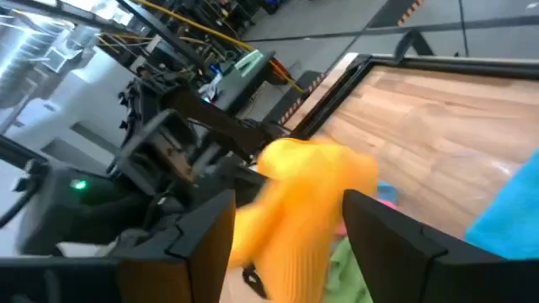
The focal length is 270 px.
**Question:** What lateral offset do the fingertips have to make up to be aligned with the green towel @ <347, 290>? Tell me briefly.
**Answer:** Close to 10 cm to the right.

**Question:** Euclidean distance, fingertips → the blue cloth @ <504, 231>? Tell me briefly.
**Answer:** About 34 cm.

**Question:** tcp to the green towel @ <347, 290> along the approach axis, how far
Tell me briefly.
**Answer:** 20 cm forward.

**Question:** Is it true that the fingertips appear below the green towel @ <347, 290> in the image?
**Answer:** No.

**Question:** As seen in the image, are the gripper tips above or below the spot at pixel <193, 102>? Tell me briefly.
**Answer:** The gripper tips appear below the spot at pixel <193, 102> in the image.

